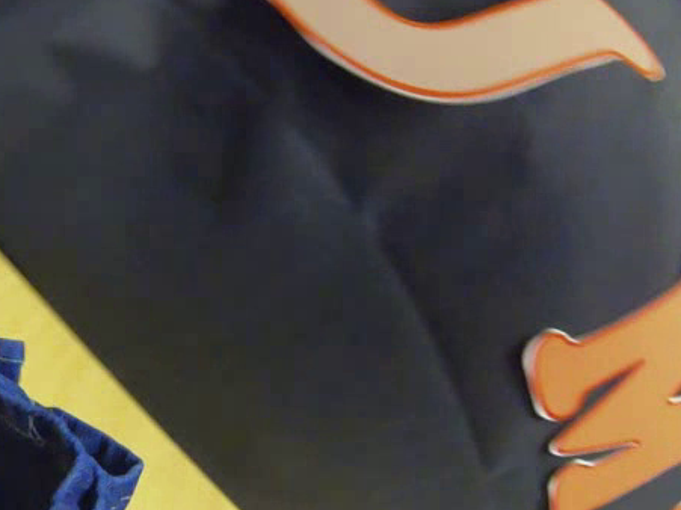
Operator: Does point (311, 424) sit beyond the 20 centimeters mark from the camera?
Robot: Yep
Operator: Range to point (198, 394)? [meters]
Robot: 0.524 meters
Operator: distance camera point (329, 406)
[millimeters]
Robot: 533 millimeters
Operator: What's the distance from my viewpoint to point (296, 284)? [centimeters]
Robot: 47.9 centimeters
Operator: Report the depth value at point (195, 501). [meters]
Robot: 0.501 meters
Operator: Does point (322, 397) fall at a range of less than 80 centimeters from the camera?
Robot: Yep
